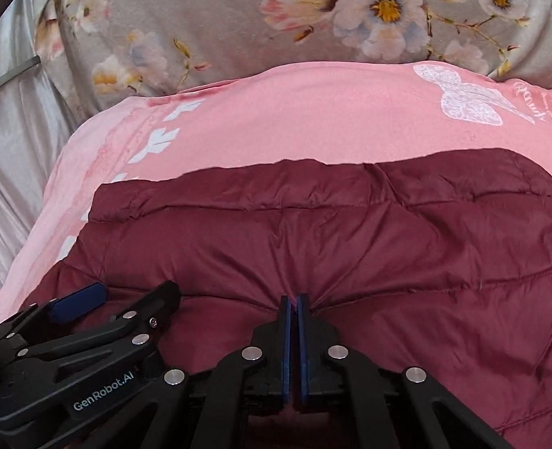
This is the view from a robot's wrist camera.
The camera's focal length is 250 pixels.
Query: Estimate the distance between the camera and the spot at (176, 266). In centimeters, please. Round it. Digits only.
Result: 14
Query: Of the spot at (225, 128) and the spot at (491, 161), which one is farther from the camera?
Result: spot at (225, 128)
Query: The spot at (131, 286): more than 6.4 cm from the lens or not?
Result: Yes
